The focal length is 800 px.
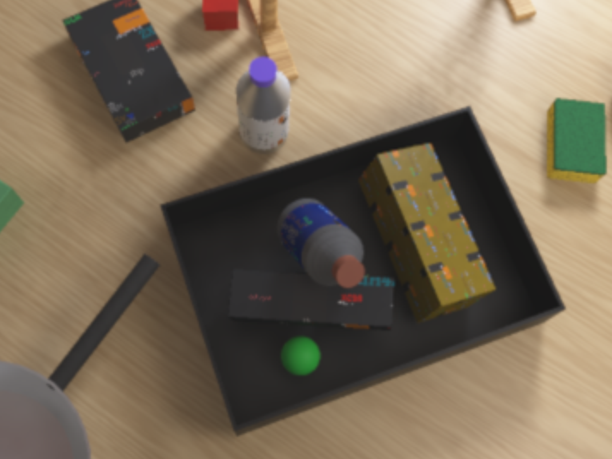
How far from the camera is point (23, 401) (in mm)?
889

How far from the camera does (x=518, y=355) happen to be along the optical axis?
933 mm

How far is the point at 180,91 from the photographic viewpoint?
97.7cm

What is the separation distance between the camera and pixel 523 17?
1.070m

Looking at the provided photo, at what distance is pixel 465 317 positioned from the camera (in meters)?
0.941

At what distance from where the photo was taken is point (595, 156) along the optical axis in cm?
97.9

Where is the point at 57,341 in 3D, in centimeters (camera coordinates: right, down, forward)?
(-28.2, 12.7, 91.5)

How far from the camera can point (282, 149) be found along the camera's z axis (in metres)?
1.000

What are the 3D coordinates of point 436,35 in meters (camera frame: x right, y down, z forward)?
(0.173, -0.259, 1.061)

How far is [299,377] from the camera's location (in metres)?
0.911

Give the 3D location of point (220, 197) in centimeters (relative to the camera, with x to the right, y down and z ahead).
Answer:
(-9.9, -3.7, 92.5)

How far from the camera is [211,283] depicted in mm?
941
